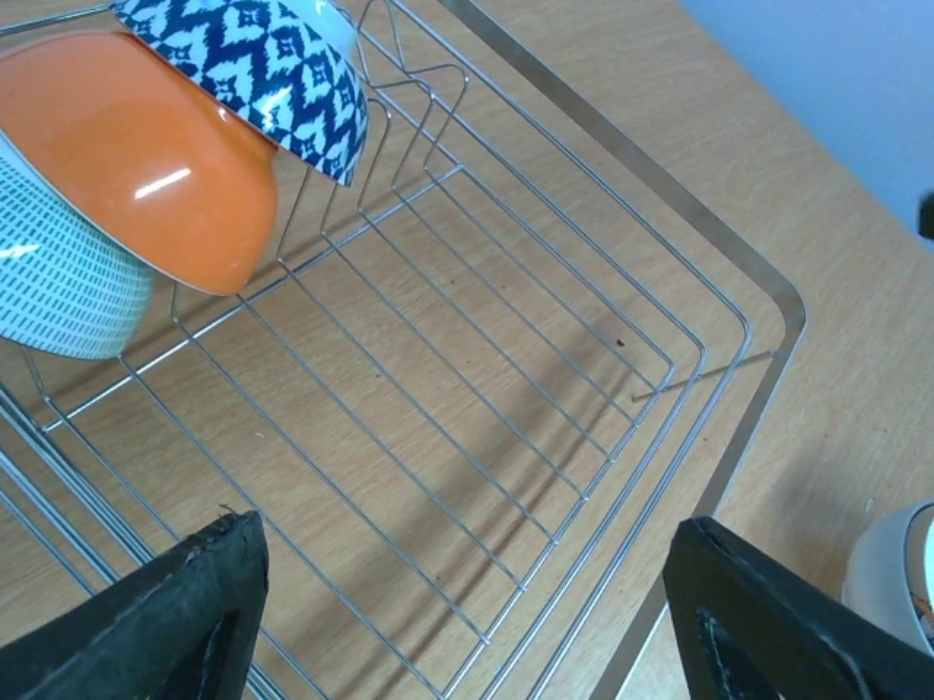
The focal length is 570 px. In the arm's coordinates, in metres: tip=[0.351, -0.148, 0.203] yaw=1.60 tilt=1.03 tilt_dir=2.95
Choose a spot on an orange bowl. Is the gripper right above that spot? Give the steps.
Orange bowl: pixel (153, 161)
Going straight down, the gripper lands at: (321, 632)
Error right in the picture ≈ -0.089 m
Error up in the picture ≈ 0.130 m
Picture right, in the arm's axes = (cos(yaw), sin(yaw)) = (cos(1.60), sin(1.60)) = (-0.029, 1.000)
Picture up, in the arm's axes = (-sin(yaw), cos(yaw)) = (-1.000, -0.029)
Move = error right × picture right + error up × picture up = -0.089 × (-0.029, 1.000) + 0.130 × (-1.000, -0.029) = (-0.127, -0.093) m
New position = tip + move = (0.351, -0.148) + (-0.127, -0.093) = (0.224, -0.241) m
Distance to move = √((-0.127)² + (-0.093)²) = 0.157 m
Lined up (within 0.02 m)? 0.157 ≥ 0.02, so no
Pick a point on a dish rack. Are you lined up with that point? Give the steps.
Dish rack: pixel (488, 353)
Going straight down, the gripper lands at: (321, 632)
Error right in the picture ≈ 0.081 m
Error up in the picture ≈ 0.158 m
Picture right, in the arm's axes = (cos(yaw), sin(yaw)) = (cos(1.60), sin(1.60)) = (-0.029, 1.000)
Picture up, in the arm's axes = (-sin(yaw), cos(yaw)) = (-1.000, -0.029)
Move = error right × picture right + error up × picture up = 0.081 × (-0.029, 1.000) + 0.158 × (-1.000, -0.029) = (-0.160, 0.076) m
New position = tip + move = (0.351, -0.148) + (-0.160, 0.076) = (0.191, -0.072) m
Distance to move = √((-0.160)² + 0.076²) = 0.177 m
Lined up (within 0.02 m)? 0.177 ≥ 0.02, so no
